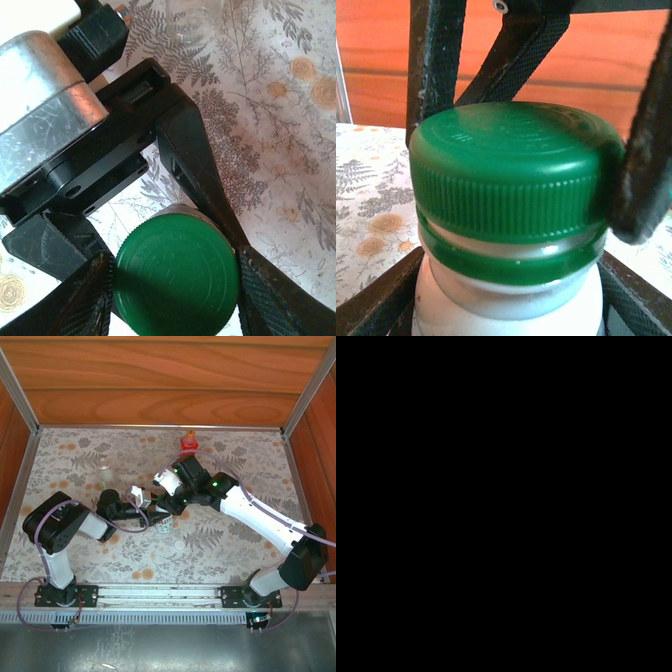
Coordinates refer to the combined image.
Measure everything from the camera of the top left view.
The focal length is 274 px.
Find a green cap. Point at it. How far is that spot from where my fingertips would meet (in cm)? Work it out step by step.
Where the fingertips would meet: at (173, 261), depth ≈ 9.6 cm
Green cap: at (175, 273), depth ≈ 8.7 cm
Ahead = object depth − fingertip depth = 8.7 − 9.6 = -0.9 cm
Right of the fingertips ≈ 0.0 cm
Down from the fingertips ≈ 0.1 cm
Straight-line distance = √(ahead² + right² + down²) = √((-0.9)² + 0.0² + 0.1²) = 0.9 cm
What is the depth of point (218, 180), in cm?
12.4
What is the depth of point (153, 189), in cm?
29.3
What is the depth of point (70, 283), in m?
0.067
